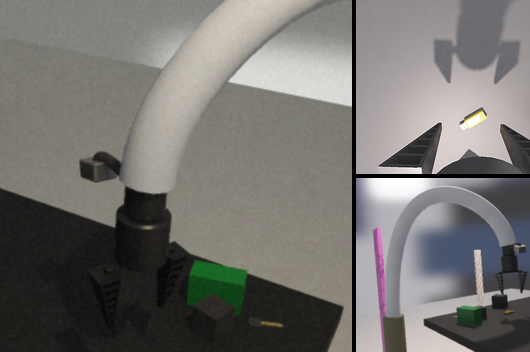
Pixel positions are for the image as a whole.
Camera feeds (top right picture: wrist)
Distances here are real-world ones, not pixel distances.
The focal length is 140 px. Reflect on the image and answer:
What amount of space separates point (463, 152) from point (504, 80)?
0.529 ft

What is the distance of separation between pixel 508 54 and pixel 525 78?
0.169 feet

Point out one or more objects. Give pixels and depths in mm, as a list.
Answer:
- USB stick (473,120): 245 mm

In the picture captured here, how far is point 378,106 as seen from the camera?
0.277m

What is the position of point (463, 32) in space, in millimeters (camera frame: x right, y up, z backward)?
(34, 90, -232)

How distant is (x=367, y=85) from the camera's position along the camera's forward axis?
0.894 feet

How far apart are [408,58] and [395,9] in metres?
0.078

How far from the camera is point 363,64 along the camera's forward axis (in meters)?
0.266

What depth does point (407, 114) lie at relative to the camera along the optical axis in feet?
0.891

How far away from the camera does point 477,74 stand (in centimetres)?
24.0

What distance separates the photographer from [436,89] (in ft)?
0.837

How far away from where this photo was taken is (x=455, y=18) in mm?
230

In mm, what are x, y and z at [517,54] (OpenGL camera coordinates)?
(125, 55, -224)

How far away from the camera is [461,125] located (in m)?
0.253
